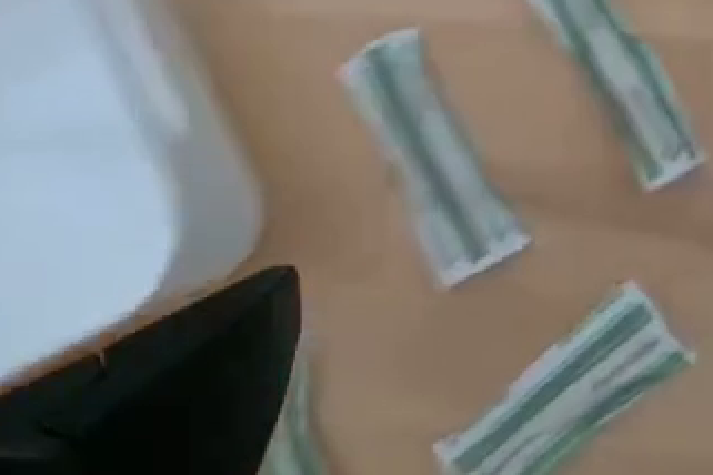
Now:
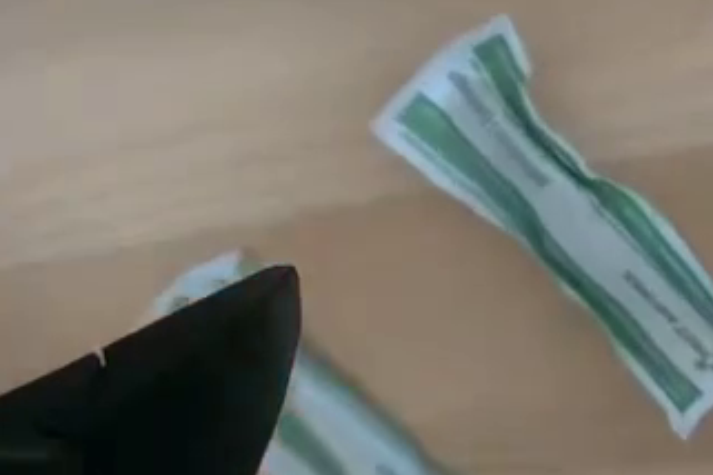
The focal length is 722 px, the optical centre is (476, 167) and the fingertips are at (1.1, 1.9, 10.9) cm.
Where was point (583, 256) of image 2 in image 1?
[612, 74]
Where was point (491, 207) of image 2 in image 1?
[565, 36]
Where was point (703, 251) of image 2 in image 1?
[682, 94]
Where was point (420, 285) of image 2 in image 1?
[514, 73]
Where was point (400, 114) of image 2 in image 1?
out of view
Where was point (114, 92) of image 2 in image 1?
out of view
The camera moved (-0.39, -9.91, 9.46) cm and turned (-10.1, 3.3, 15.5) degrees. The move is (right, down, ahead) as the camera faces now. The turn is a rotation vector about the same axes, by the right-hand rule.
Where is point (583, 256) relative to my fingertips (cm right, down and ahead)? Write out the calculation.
In image 1: (612, 74)
Lens distortion: small
With the camera's turn undone = (612, 74) rotated by (10.1, -3.3, -15.5) degrees = (526, -86)
Disparity in y = -86 - 256 = -342 px
Pixels from centre = -86 - 167 = -253 px
Depth = (focal length * move down - pixels from centre * move ahead) / disparity = (722 * (-9.91) - (-253) * 9.46) / (-342) = (-7155.02 - (-2393.38)) / (-342) = -4761.64 / (-342) = 13.9 cm
Right of the camera = (x - centre x) * depth / focal length = (583 - 476) * 13.9 / 722 = 2.1 cm
Down from the camera = (y - centre y) * depth / focal length = (256 - 167) * 13.9 / 722 = 1.7 cm
From the fingertips = (right, down, depth) - fingertips = (2.1, 1.7, 13.9) - (1.1, 1.9, 10.9) = (1.0, -0.2, 3.0) cm
Between the fingers? no
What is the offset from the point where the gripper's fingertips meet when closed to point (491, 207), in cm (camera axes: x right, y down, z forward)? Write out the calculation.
In image 1: (565, 36)
Lens distortion: small
With the camera's turn undone = (565, 36) rotated by (10.1, -3.3, -15.5) degrees = (469, -114)
Disparity in y = -114 - 207 = -321 px
Pixels from centre = -114 - 167 = -281 px
Depth = (focal length * move down - pixels from centre * move ahead) / disparity = (722 * (-9.91) - (-281) * 9.46) / (-321) = (-7155.02 - (-2658.26)) / (-321) = -4496.76 / (-321) = 14.0 cm
Right of the camera = (x - centre x) * depth / focal length = (491 - 476) * 14.0 / 722 = 0.3 cm
Down from the camera = (y - centre y) * depth / focal length = (207 - 167) * 14.0 / 722 = 0.8 cm
From the fingertips = (right, down, depth) - fingertips = (0.3, 0.8, 14.0) - (1.1, 1.9, 10.9) = (-0.8, -1.1, 3.1) cm
Between the fingers? no
